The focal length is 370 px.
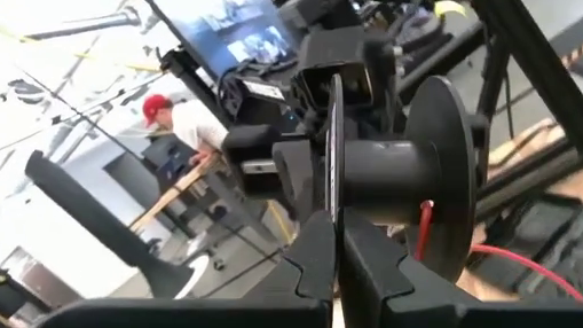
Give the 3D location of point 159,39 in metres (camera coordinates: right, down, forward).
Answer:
(-1.503, -1.423, 4.258)

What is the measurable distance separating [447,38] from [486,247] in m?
0.586

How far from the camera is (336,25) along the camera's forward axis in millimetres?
284

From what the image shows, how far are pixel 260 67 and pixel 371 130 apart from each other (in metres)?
0.272

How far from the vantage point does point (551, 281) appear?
0.409 metres

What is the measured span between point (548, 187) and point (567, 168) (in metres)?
0.038

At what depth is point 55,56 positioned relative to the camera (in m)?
3.939

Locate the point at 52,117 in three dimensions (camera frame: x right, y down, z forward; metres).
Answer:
(-2.547, -0.497, 3.997)

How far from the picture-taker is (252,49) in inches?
43.89

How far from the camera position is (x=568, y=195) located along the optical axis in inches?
18.93

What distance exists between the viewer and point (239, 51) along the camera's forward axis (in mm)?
1052

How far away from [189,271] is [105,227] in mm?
475

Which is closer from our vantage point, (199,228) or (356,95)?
(356,95)

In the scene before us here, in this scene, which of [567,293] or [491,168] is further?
[491,168]

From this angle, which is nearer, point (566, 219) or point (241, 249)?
point (566, 219)

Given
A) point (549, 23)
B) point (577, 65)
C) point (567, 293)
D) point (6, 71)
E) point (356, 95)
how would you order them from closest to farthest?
point (356, 95)
point (567, 293)
point (577, 65)
point (549, 23)
point (6, 71)

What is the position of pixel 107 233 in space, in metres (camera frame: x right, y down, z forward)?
(-0.926, 0.348, 1.891)

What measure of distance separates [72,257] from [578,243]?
17.285 ft

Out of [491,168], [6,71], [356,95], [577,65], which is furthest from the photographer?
[6,71]

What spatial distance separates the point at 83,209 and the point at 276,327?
208.7 cm

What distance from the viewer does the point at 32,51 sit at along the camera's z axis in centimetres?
362.3

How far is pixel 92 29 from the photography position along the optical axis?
3896 mm

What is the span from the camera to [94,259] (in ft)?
15.254
